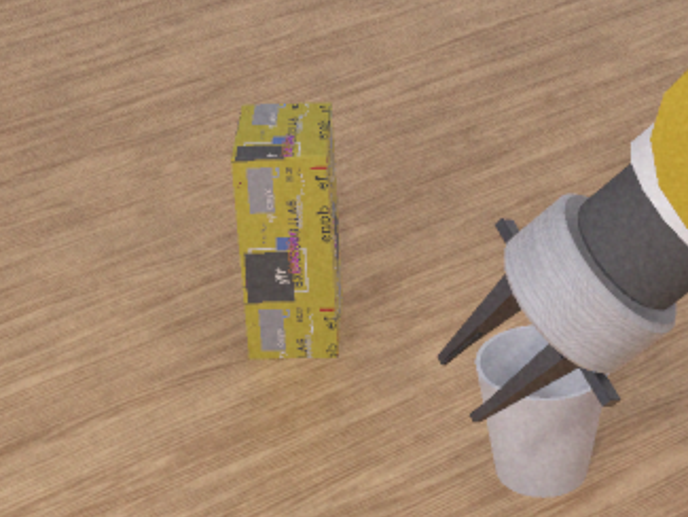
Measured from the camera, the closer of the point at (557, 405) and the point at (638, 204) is the point at (638, 204).
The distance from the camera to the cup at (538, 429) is 116 cm.
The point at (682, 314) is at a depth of 138 cm.
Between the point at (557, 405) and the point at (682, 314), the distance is 28 cm.
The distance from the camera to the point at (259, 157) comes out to 127 cm.
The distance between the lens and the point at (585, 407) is 116 cm.
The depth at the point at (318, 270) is 131 cm.
